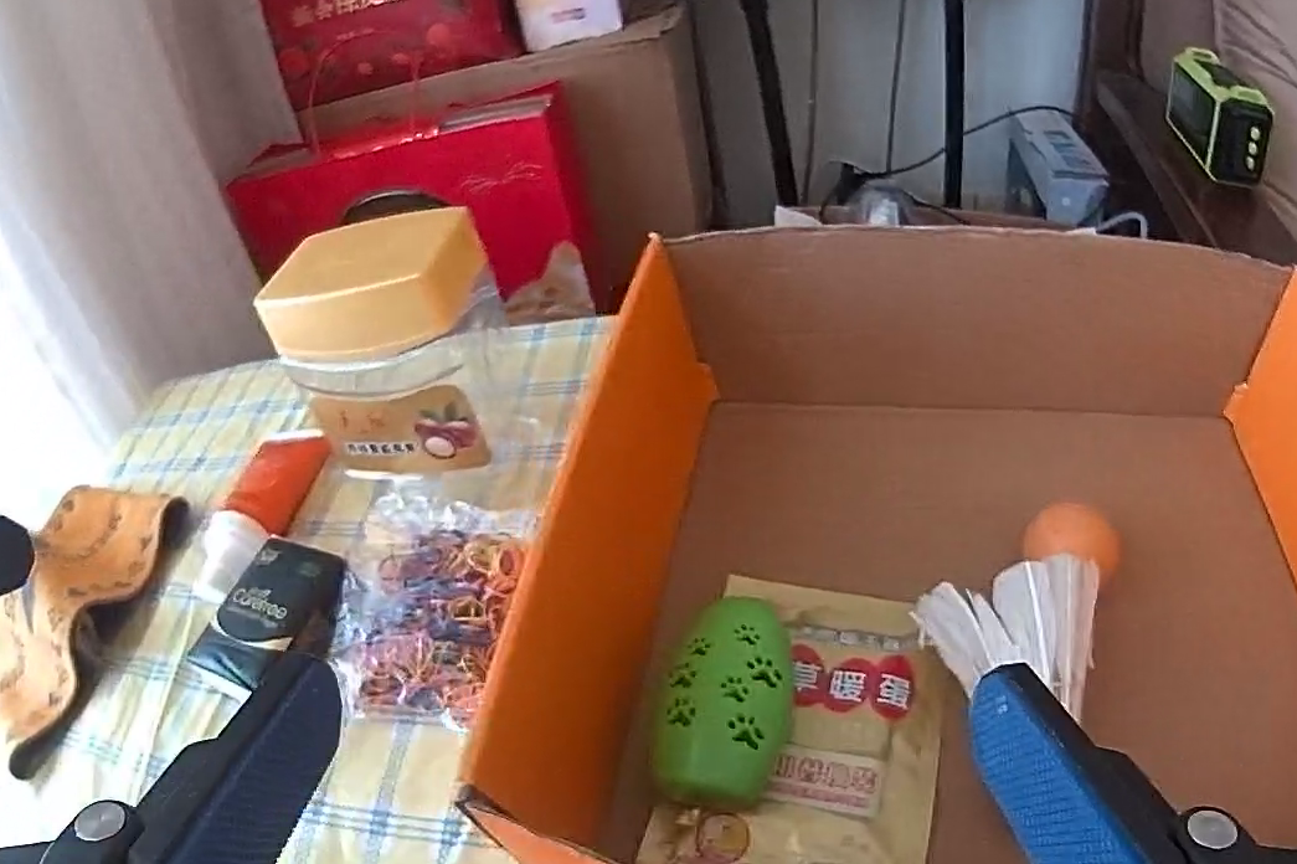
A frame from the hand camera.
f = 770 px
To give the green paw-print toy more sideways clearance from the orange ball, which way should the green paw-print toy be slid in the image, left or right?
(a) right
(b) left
(b) left

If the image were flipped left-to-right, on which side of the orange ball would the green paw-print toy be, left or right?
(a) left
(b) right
(b) right

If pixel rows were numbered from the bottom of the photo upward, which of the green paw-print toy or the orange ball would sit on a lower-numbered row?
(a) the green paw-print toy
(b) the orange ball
(a) the green paw-print toy

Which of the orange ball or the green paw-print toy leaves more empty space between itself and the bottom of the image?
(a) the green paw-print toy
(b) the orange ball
(b) the orange ball

